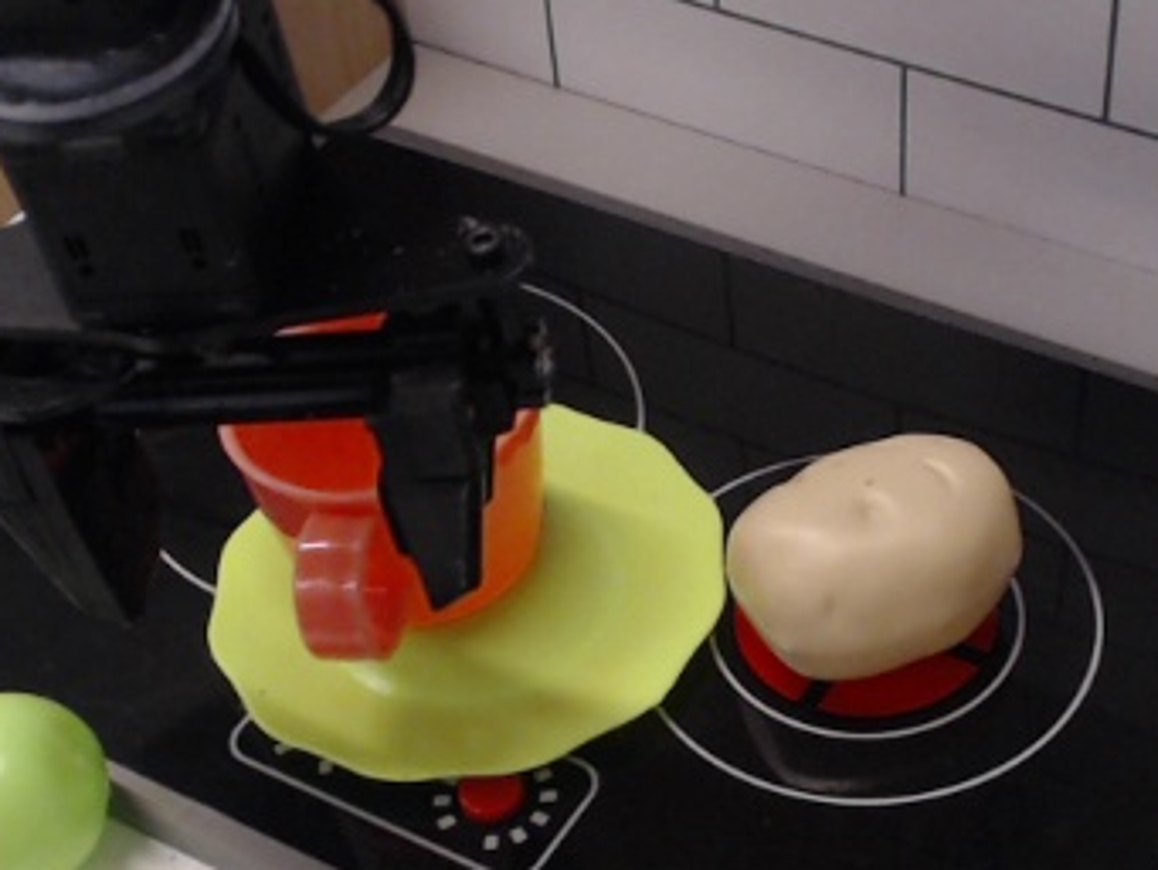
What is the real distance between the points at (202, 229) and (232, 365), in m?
0.04
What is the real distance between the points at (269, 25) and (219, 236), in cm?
4.0
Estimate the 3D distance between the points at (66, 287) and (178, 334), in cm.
1.6
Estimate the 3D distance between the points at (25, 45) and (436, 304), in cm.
6.6
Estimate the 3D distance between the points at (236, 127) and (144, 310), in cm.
3.0
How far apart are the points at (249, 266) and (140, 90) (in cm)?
3.7
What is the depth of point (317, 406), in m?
0.32
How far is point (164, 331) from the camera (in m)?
0.30
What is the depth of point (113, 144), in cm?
27.2
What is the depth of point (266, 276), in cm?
29.8
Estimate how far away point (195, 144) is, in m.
0.27
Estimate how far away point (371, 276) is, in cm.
30.2
